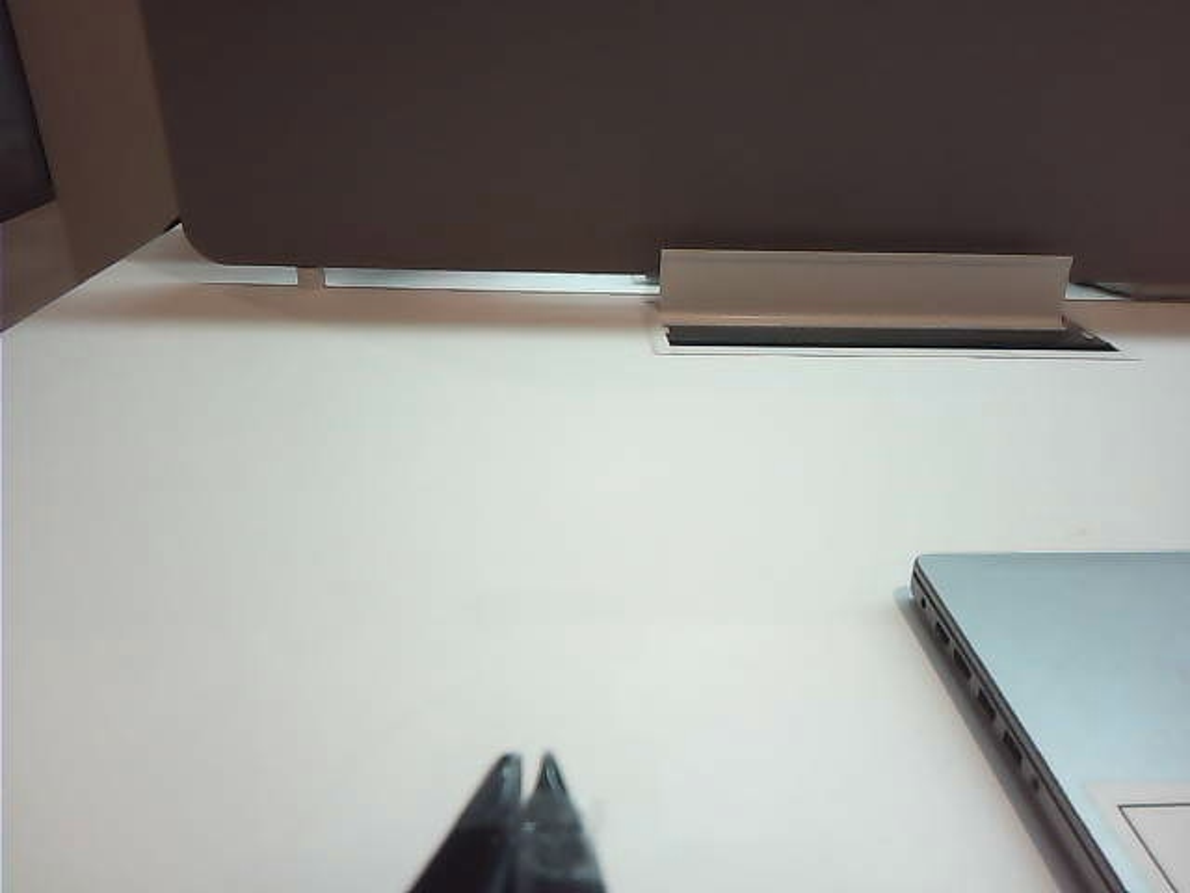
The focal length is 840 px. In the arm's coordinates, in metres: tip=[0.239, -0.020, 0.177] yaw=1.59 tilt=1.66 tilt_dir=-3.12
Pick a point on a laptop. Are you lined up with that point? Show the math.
Laptop: pixel (1079, 652)
Where the gripper would land if it went straight down: below the image
Error right in the image ≈ 0.193 m
Error up in the image ≈ 0.201 m
Image right, in the arm's axes = (cos(yaw), sin(yaw)) = (cos(1.59), sin(1.59)) = (-0.019, 1.000)
Image up, in the arm's axes = (-sin(yaw), cos(yaw)) = (-1.000, -0.019)
Move = error right × image right + error up × image up = 0.193 × (-0.019, 1.000) + 0.201 × (-1.000, -0.019) = (-0.205, 0.189) m
New position = tip + move = (0.239, -0.020) + (-0.205, 0.189) = (0.034, 0.169) m
Length of the move = √((-0.205)² + 0.189²) = 0.279 m
Lined up (within 0.02 m)? 0.279 ≥ 0.02, so no
